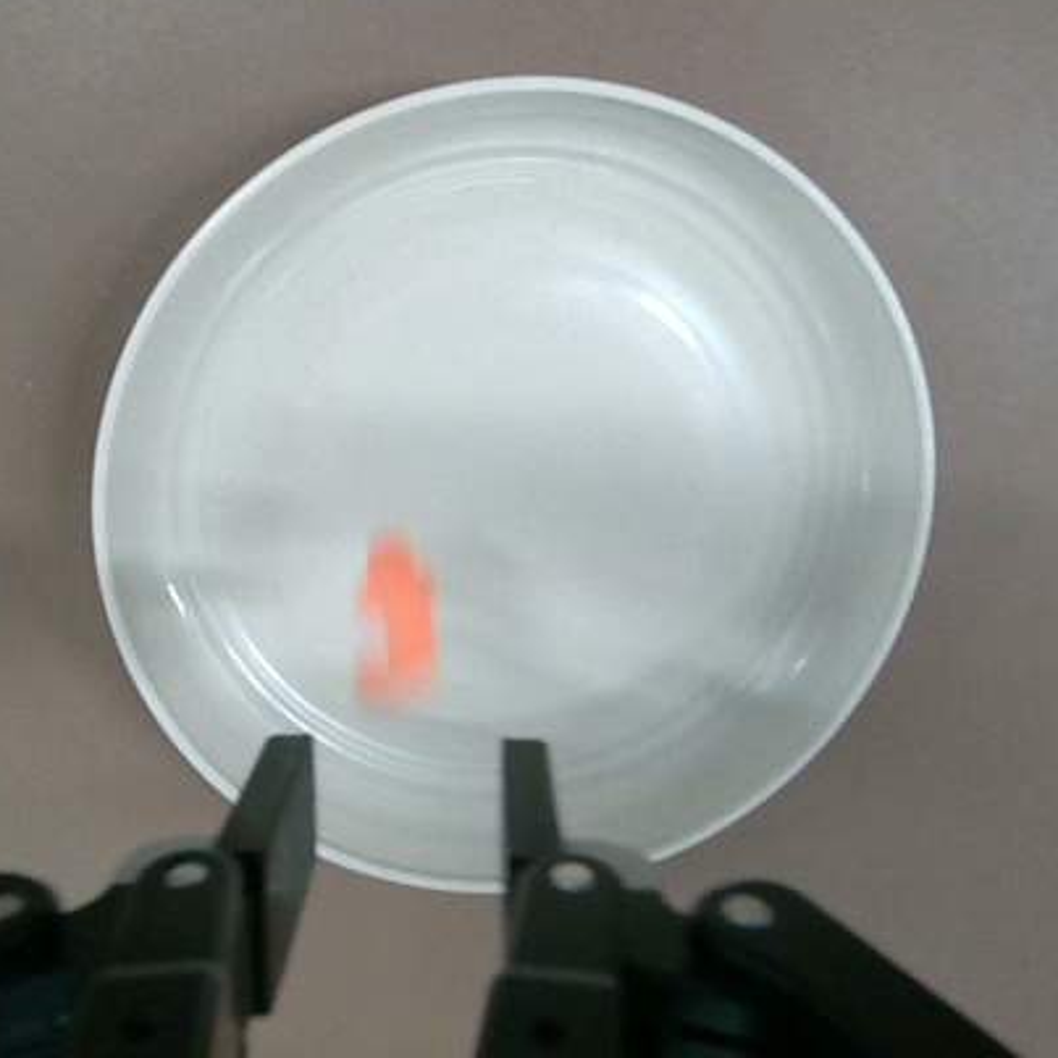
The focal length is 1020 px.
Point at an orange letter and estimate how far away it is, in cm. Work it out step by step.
Location: (397, 620)
Endpoints: (357, 619), (433, 622)
Size in the image = sqrt((433 - 357)^2 + (622 - 619)^2) = 76 px
Actual size: about 1.9 cm
Distance from the camera = focal length * actual size / size in the image = 1020 * 1.9 / 76 = 25.5 cm
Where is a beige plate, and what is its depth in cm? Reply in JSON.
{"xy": [683, 379], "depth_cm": 25.5}
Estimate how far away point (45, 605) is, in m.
0.253
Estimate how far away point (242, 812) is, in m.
0.134
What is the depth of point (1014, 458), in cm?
27.5
